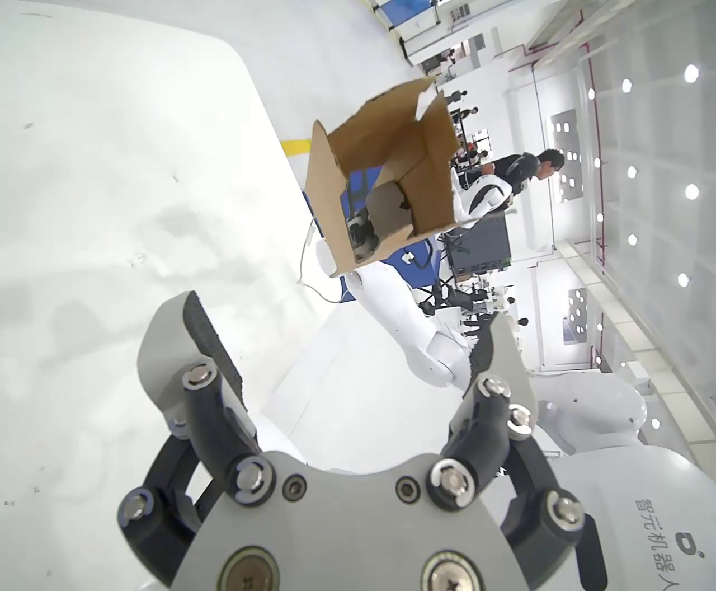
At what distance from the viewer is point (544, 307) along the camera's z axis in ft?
20.459

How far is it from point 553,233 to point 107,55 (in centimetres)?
803.8

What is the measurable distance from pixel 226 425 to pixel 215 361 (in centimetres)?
2.7

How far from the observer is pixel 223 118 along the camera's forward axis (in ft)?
1.501

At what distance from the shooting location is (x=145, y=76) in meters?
0.345

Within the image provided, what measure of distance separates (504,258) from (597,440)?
5.011m

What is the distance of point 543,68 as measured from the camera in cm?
536.1

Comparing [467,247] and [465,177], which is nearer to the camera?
[465,177]

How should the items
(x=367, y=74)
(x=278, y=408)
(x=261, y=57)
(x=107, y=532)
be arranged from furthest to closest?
1. (x=367, y=74)
2. (x=261, y=57)
3. (x=278, y=408)
4. (x=107, y=532)

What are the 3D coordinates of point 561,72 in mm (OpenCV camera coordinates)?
(4657, -5038, 5309)

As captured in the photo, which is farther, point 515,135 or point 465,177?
point 515,135

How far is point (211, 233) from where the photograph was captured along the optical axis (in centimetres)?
40.8

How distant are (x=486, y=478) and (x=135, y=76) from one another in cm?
54.8

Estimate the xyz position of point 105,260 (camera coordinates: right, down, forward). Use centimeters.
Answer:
(-27.2, -4.7, 28.5)

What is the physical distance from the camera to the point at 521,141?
597.9 centimetres

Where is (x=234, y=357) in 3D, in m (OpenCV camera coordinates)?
(-0.177, 0.084, 0.410)

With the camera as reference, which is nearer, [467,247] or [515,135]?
[467,247]

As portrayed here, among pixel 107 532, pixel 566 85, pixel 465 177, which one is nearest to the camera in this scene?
pixel 107 532

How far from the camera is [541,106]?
5.612 m

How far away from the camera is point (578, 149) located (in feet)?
18.491

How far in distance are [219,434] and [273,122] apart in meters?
2.077

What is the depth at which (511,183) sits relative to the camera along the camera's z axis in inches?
83.62

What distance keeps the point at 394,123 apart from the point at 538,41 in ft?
28.389
